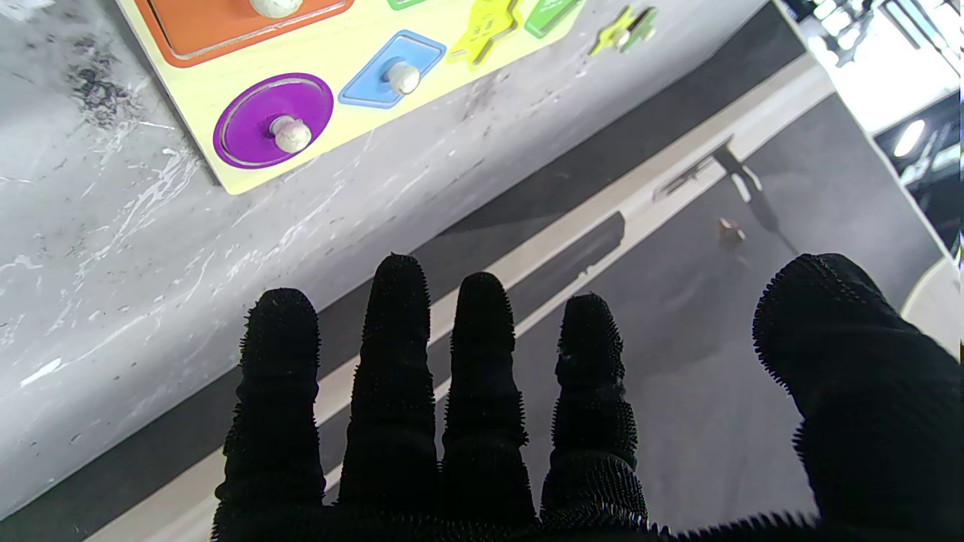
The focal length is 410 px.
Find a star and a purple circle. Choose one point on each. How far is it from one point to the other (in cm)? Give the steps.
Star: pixel (483, 25), depth ≈ 19.5 cm
Purple circle: pixel (292, 95), depth ≈ 15.3 cm
Gap in the image plane ≈ 8.9 cm
Depth gap = 19.5 − 15.3 = 4.2 cm
Total distance = √(gap in the image plane² + depth gap²) = √(8.9² + 4.2²) = 9.8 cm
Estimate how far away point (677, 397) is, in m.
0.617
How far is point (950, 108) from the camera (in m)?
3.142
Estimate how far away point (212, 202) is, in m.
0.183
